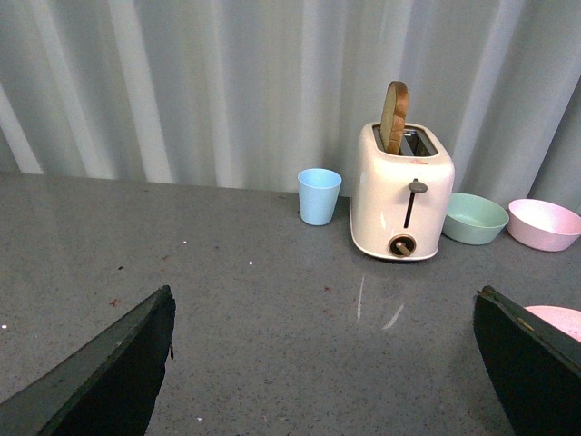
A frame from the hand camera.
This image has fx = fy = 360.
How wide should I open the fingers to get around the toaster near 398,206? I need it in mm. About 134 millimeters, judging by the image.
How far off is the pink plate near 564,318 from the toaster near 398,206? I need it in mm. 241 millimeters or so.
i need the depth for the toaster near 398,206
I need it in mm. 508 millimeters.
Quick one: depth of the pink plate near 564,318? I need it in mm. It's about 439 millimeters away.
